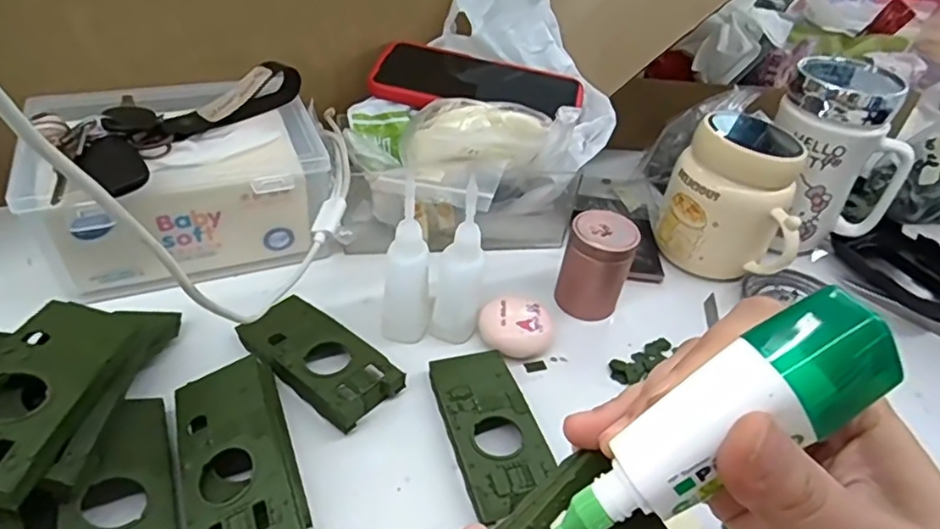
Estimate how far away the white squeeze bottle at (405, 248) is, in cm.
37.1
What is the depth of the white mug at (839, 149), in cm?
47.8
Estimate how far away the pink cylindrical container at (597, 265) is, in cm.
42.2
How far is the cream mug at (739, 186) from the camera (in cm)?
46.4
